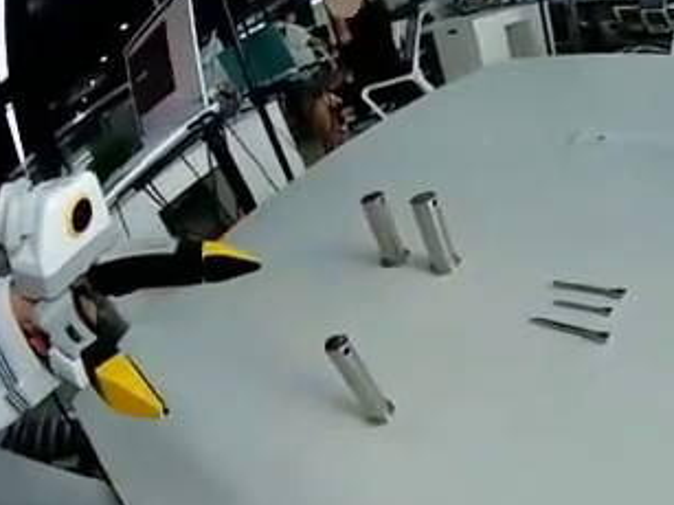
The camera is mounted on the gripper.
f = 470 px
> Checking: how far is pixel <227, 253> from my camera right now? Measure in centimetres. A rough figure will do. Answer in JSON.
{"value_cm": 35}
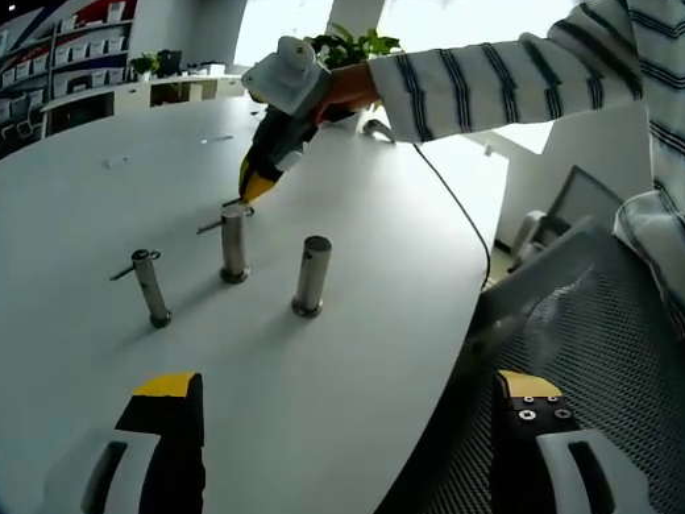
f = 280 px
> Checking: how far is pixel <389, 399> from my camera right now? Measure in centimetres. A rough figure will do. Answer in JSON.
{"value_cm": 18}
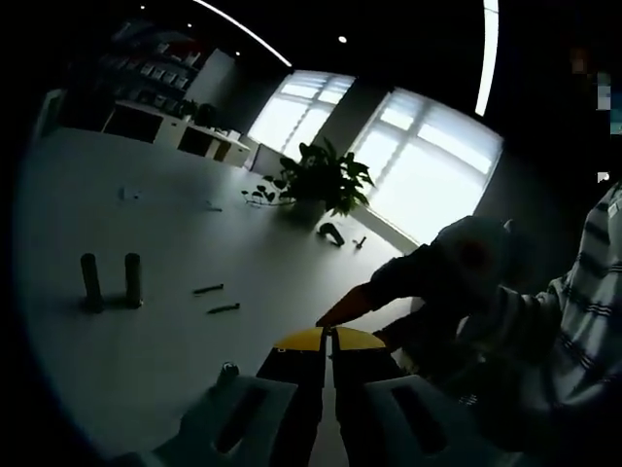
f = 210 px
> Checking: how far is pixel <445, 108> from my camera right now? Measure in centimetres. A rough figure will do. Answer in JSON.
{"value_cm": 197}
